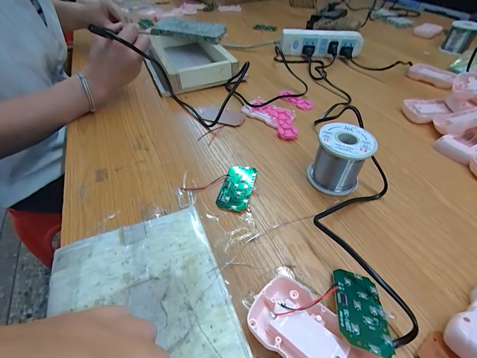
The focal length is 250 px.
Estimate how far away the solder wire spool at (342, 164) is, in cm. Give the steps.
Edges: (352, 124), (331, 195)
Real span ≈ 9.0 cm
Span in pixels = √((352 − 331)² + (195 − 124)²) = 74 px
Distance from the camera = focal length × real span / span in pixels = 250 × 9.0 / 74 = 30.4 cm
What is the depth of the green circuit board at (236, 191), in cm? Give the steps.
Edges: (244, 166), (229, 210)
Real span ≈ 5.8 cm
Span in pixels = √((244 − 229)² + (210 − 166)²) = 46 px
Distance from the camera = focal length × real span / span in pixels = 250 × 5.8 / 46 = 31.5 cm
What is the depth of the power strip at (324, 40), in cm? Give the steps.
Edges: (280, 42), (363, 45)
Real span ≈ 20.2 cm
Span in pixels = √((363 − 280)² + (45 − 42)²) = 83 px
Distance from the camera = focal length × real span / span in pixels = 250 × 20.2 / 83 = 60.8 cm
